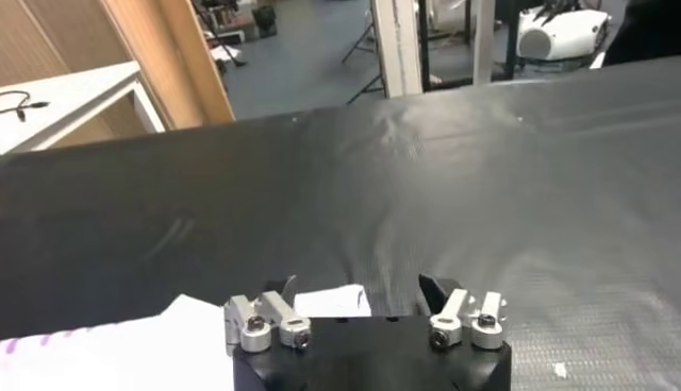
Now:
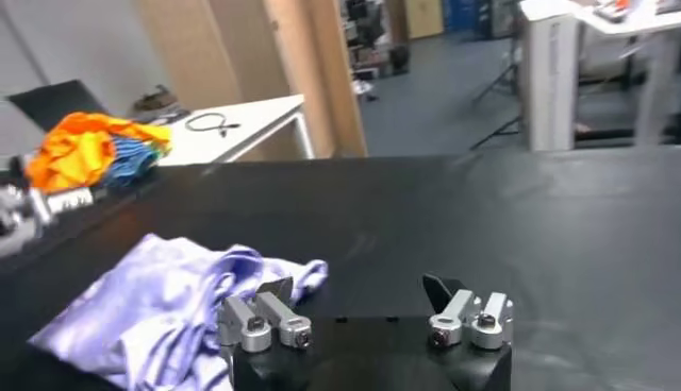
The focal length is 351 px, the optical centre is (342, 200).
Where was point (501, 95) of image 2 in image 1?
[366, 53]
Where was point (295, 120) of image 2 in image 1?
[132, 92]
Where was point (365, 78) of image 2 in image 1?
[231, 42]
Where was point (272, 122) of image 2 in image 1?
[98, 97]
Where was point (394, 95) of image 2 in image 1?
[263, 59]
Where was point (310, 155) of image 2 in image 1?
[156, 131]
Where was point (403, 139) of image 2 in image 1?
[277, 105]
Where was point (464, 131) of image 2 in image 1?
[335, 91]
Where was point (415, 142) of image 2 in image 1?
[289, 107]
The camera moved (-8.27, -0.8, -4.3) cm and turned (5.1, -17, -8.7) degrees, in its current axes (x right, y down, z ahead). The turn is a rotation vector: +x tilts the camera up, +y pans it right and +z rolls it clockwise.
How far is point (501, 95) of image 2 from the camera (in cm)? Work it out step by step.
Same point in image 1: (366, 53)
Lens distortion: small
Without the rotation = (366, 53) rotated by (-5.1, 17, 8.7) degrees = (494, 93)
Shift in x = 494 - 501 = -7 px, too small to triangulate
Depth ~ 323.4 cm
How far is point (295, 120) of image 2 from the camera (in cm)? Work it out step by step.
Same point in image 1: (132, 92)
Lens distortion: small
Without the rotation = (132, 92) rotated by (-5.1, 17, 8.7) degrees = (271, 116)
Shift in x = 271 - 295 = -24 px
Pixels from centre = 271 - 342 = -71 px
Depth = (focal length * move right - pixels from centre * move ahead) / shift = (351 * (-8.27) - (-71) * (-4.3)) / (-24) = (-2902.77 - 305.3) / (-24) = -3208.07 / (-24) = 133.7 cm
